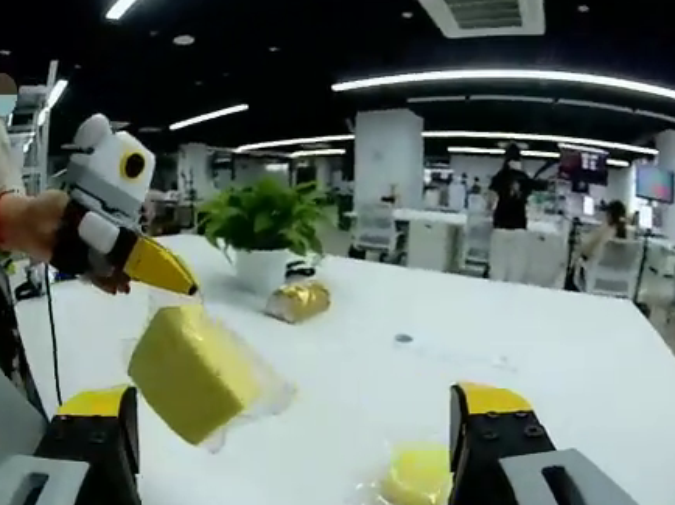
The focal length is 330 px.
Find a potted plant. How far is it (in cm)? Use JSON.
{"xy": [268, 219], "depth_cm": 84.0}
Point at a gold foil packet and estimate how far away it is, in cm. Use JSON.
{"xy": [296, 302], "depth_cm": 72.1}
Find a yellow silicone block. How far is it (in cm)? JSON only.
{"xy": [188, 369], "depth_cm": 18.7}
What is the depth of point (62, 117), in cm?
428.6
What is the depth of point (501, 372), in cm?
46.0
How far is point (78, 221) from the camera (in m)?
0.215
